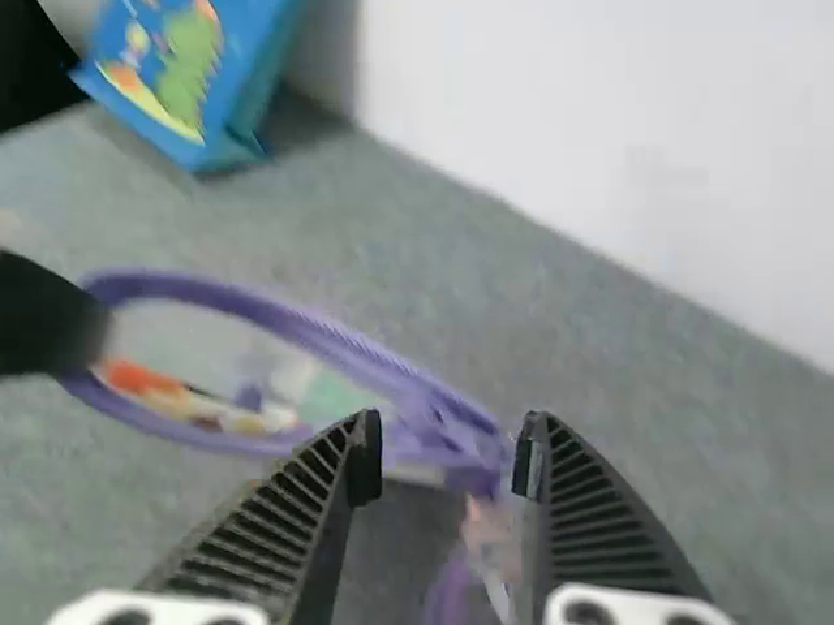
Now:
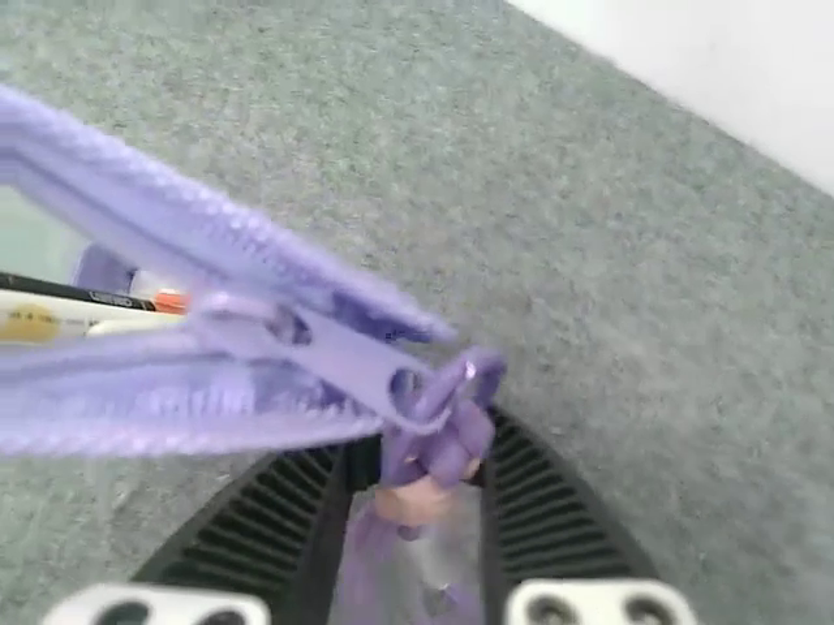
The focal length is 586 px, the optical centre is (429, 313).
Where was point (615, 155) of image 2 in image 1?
[610, 322]
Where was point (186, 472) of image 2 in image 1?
hidden
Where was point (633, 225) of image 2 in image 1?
[626, 375]
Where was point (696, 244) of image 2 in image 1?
[678, 389]
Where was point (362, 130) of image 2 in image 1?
[418, 304]
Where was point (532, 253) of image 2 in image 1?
[549, 394]
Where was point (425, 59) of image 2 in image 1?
[463, 253]
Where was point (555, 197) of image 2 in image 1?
[563, 352]
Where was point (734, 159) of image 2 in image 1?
[704, 326]
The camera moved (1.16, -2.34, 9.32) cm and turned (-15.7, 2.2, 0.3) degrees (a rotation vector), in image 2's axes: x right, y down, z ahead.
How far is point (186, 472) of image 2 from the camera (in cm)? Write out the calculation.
In image 1: hidden, so can't triangulate
Depth by eye ~ 23.7 cm
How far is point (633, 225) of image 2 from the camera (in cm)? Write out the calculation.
In image 1: (626, 375)
Lens distortion: small
Corrected for the turn = (626, 375) rotated by (15.7, -2.2, -0.3) degrees = (603, 212)
Shift in x = 603 - 633 = -30 px
Pixels from centre = 603 - 429 = 174 px
Depth = (focal length * move right - pixels from centre * move ahead) / shift = (586 * 1.16 - 174 * 9.32) / (-30) = (679.76 - 1621.68) / (-30) = -941.92 / (-30) = 31.4 cm
